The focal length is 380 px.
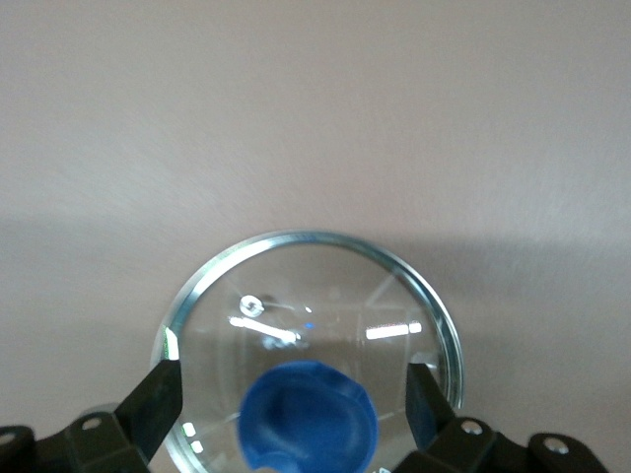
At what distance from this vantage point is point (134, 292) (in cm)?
21.5

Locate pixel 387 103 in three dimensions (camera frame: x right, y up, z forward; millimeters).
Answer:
(39, 77, 214)

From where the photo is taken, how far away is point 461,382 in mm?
219

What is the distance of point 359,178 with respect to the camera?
21.5 centimetres

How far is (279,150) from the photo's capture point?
21.4cm

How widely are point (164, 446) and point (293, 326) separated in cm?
10.3

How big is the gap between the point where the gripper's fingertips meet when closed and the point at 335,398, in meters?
0.019

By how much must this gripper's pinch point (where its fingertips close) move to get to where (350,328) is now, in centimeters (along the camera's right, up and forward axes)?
(2.9, 1.2, 5.4)

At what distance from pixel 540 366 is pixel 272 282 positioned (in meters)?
0.163

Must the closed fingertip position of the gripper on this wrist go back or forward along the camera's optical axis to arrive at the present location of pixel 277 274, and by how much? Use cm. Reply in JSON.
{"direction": "forward", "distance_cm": 5.2}

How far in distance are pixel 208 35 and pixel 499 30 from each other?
0.163m

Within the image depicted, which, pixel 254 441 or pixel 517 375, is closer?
pixel 254 441

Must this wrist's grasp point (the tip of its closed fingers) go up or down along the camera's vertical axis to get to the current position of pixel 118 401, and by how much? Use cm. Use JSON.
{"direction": "down", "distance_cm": 3.0}

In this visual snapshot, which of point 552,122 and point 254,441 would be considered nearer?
point 254,441

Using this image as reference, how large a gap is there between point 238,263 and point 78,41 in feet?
0.497

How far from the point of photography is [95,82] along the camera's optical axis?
8.30 inches

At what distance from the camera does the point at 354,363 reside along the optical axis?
0.718 feet

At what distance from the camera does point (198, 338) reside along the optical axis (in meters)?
0.217

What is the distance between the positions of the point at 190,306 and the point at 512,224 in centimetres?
18.9

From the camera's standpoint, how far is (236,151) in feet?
0.701

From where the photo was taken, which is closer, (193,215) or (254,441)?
(254,441)

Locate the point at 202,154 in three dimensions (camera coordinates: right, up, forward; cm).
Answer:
(-6.5, 4.8, 21.3)

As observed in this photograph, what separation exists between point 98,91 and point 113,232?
79mm

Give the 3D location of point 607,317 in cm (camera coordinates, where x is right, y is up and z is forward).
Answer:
(16.9, -4.5, 22.1)

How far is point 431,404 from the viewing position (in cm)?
12.0
